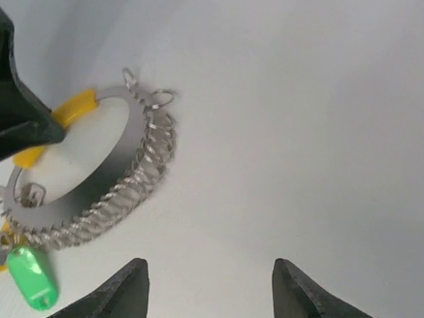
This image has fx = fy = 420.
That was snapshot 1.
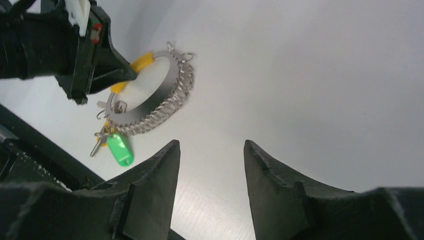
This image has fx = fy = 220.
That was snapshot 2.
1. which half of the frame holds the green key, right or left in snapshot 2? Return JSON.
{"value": "left"}
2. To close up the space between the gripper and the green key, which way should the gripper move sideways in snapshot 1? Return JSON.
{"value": "left"}
